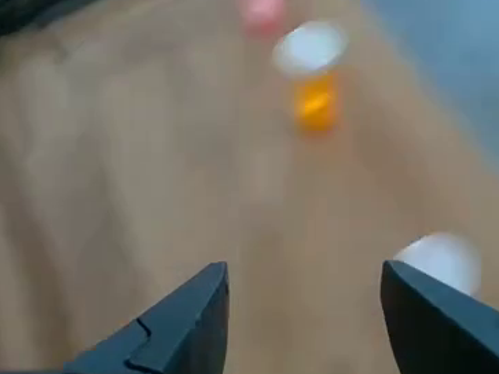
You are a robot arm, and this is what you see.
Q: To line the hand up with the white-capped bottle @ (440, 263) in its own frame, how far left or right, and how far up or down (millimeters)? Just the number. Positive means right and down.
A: (+52, +23)
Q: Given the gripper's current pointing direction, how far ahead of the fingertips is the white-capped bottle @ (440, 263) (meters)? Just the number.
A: 0.050
